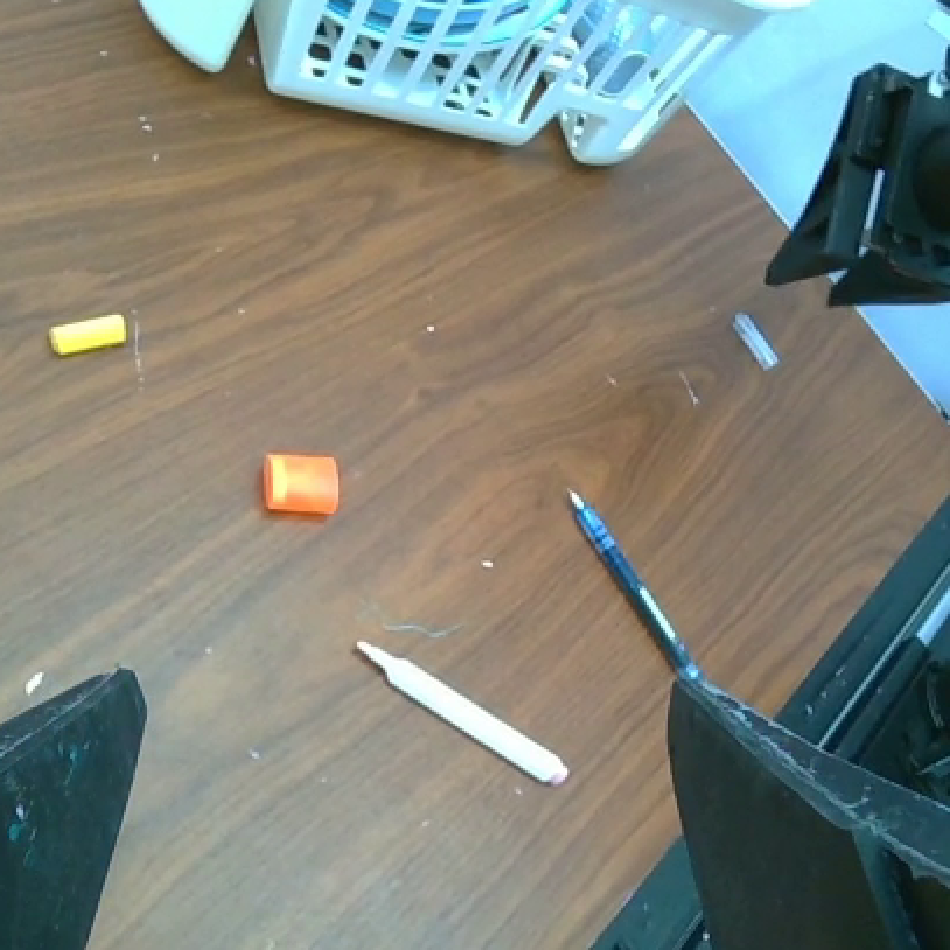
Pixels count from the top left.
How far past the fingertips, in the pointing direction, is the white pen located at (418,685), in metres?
0.144 metres

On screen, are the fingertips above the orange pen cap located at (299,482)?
No

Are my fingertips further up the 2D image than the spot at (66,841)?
Yes

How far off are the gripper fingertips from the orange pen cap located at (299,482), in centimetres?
27.3 centimetres

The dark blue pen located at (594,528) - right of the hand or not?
Yes

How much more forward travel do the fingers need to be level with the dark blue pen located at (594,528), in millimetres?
251 millimetres

